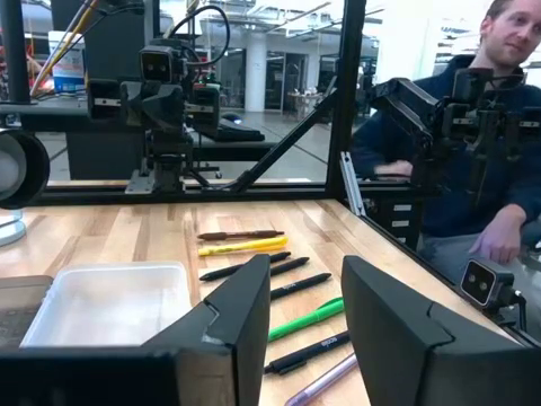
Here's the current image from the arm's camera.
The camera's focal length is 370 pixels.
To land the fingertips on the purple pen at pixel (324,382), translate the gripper 3.3 cm to the right, 19.9 cm down and 15.0 cm forward.
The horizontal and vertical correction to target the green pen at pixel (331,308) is 5.6 cm to the right and 20.1 cm down.
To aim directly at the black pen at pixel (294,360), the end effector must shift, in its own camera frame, down.
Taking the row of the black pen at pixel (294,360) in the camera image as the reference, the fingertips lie above it.
